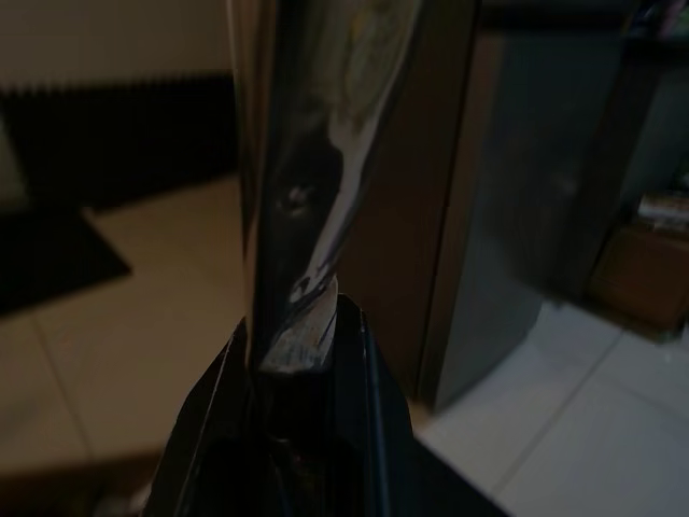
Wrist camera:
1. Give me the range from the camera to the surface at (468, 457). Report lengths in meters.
Around 0.851 meters.
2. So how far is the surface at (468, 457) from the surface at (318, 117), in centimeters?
Around 92.5 centimeters, point to point.
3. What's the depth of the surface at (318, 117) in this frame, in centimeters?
Depth: 7.0 centimeters.
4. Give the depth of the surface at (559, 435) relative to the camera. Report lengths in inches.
35.3 inches, roughly.
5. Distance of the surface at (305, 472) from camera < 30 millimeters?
no
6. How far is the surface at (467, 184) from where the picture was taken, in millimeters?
687 millimeters, roughly.
